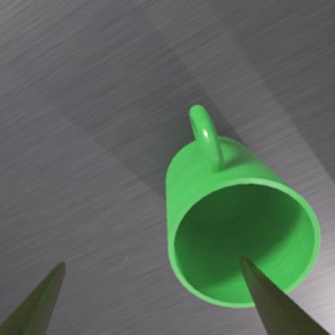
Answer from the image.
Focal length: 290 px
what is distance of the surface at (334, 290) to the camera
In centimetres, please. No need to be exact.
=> about 31 centimetres
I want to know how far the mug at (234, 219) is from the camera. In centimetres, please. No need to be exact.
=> about 28 centimetres
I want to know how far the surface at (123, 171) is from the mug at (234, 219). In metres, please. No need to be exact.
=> about 0.11 metres
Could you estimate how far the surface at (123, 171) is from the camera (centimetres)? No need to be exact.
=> about 27 centimetres
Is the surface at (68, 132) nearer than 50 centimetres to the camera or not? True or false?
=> true
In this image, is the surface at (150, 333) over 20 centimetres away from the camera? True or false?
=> true
